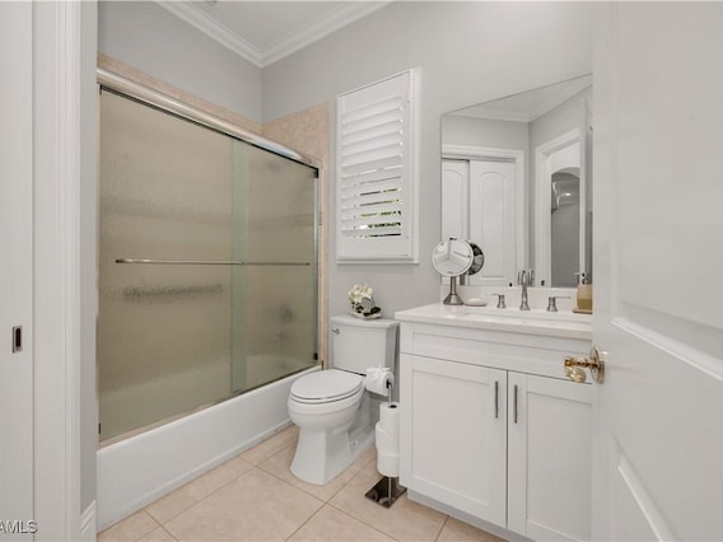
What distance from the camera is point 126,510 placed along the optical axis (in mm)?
1384

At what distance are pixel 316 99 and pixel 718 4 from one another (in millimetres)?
2549

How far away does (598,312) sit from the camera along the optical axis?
631 millimetres

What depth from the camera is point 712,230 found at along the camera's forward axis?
28 cm

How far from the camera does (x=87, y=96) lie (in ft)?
3.84

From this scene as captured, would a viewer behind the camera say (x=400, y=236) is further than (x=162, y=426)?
Yes

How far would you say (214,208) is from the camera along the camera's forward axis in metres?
1.85

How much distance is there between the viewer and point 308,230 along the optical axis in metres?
2.46

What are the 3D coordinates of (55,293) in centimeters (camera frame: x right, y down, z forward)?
(-99, 7, 106)

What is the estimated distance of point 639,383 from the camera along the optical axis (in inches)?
16.8

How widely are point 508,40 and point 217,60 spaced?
2036 millimetres

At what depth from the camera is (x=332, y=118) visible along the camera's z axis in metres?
2.42

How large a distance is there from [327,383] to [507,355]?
960mm

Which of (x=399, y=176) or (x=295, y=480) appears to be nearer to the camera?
(x=295, y=480)

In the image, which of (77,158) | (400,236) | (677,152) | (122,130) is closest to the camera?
(677,152)

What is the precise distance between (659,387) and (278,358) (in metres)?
2.13

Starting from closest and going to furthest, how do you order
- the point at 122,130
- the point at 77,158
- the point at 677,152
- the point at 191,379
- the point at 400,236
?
1. the point at 677,152
2. the point at 77,158
3. the point at 122,130
4. the point at 191,379
5. the point at 400,236

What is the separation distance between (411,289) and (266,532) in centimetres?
139

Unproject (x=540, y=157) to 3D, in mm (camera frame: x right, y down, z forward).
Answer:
(910, -581, 1714)

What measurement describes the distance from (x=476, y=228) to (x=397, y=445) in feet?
3.96

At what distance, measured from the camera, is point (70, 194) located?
42.7 inches

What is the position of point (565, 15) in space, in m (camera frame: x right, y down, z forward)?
(0.99, -1.24, 1.63)

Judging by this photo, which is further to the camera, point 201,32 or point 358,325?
point 201,32
